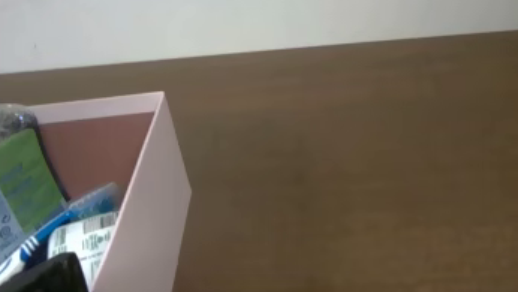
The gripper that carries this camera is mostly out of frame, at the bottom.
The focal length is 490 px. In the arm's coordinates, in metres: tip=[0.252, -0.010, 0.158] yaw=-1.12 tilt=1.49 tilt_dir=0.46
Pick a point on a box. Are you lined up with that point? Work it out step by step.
Box: at (110, 141)
Spot straight below the gripper: below the picture
Error right in the picture ~ -0.163 m
Error up in the picture ~ 0.226 m
Picture right, in the arm's axes = (cos(yaw), sin(yaw)) = (cos(-1.12), sin(-1.12)) = (0.436, -0.900)
Picture up, in the arm's axes = (-sin(yaw), cos(yaw)) = (0.900, 0.436)
Move = error right * picture right + error up * picture up = -0.163 * (0.436, -0.900) + 0.226 * (0.900, 0.436) = (0.132, 0.245) m
Target = tip + move = (0.252, -0.010) + (0.132, 0.245) = (0.384, 0.235) m
Distance to move = sqrt(0.132**2 + 0.245**2) = 0.278 m
Lined up (within 0.02 m)? 0.278 >= 0.02, so no
